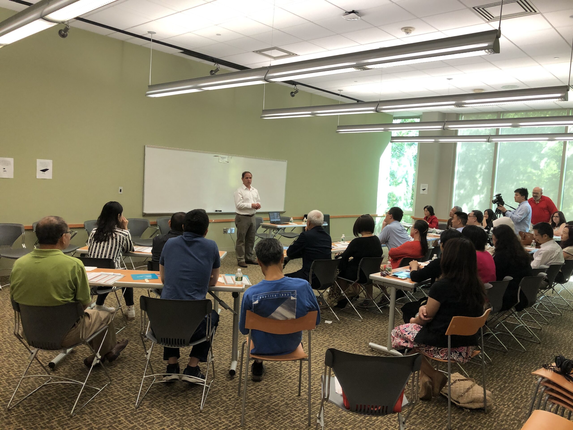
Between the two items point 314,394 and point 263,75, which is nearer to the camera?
point 314,394

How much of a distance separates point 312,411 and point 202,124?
6078mm

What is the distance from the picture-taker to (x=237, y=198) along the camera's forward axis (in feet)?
25.5

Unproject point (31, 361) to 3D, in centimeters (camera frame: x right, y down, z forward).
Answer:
(-165, 95, 273)

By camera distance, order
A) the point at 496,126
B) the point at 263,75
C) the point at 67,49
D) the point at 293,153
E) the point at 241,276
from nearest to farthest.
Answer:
1. the point at 241,276
2. the point at 263,75
3. the point at 67,49
4. the point at 496,126
5. the point at 293,153

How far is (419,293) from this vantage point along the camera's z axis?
652 cm

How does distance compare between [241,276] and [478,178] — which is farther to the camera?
[478,178]

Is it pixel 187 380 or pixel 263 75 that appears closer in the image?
pixel 187 380

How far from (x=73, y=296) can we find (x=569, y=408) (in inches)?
115

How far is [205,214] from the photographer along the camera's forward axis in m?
3.13

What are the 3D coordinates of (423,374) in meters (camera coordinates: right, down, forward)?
(1.04, 1.21, 3.22)

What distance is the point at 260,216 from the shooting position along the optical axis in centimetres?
921

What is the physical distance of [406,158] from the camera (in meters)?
12.6

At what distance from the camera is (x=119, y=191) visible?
689 cm

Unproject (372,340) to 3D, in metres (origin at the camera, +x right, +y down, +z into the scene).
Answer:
(0.89, 1.29, 4.36)

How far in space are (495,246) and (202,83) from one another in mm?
4189

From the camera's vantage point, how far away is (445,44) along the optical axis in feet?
12.4

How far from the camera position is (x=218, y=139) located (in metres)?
8.18

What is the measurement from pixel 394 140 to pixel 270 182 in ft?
13.5

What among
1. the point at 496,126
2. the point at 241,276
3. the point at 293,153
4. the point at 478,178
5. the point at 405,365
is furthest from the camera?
the point at 478,178

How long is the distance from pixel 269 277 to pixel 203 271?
1.81 feet

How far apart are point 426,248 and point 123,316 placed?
358 cm

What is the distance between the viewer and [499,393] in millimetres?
3369
